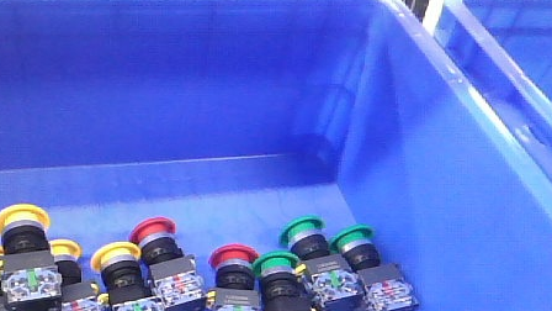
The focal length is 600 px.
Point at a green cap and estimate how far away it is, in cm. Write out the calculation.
Position in the image: (280, 257)
Opposite edges: (252, 267), (296, 256)
Size in the image = sqrt((296 - 252)^2 + (267 - 256)^2) = 45 px
Physical size: about 3.4 cm
Depth = focal length * physical size / size in the image = 600 * 3.4 / 45 = 45.3 cm
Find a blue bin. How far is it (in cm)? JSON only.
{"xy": [231, 109], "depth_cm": 51.6}
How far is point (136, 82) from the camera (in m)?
0.474
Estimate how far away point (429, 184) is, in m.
0.423
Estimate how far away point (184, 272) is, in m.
0.439
